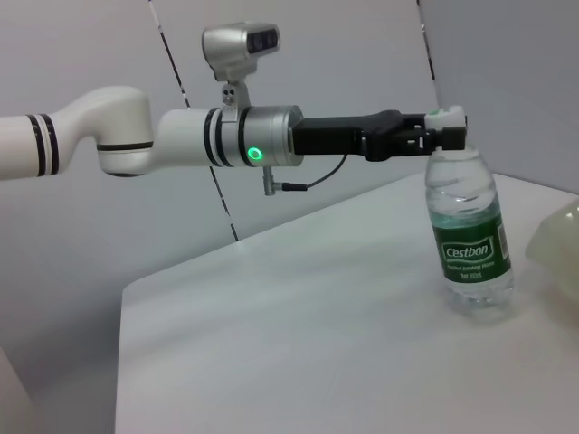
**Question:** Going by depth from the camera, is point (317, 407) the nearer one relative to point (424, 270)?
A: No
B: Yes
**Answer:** B: Yes

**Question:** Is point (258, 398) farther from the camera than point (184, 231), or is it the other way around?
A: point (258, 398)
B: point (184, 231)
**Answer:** B: point (184, 231)

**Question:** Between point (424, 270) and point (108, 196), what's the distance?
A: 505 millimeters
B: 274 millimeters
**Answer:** A: 505 millimeters

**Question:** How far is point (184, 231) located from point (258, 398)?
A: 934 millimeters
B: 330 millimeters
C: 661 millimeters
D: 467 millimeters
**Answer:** D: 467 millimeters

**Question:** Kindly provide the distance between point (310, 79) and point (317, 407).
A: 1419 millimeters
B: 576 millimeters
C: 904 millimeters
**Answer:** B: 576 millimeters

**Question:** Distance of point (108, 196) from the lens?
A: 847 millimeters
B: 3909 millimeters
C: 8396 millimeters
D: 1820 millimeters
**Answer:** A: 847 millimeters

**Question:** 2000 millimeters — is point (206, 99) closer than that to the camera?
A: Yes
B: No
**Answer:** A: Yes

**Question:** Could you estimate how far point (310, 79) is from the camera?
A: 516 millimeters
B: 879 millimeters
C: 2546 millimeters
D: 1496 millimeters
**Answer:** B: 879 millimeters

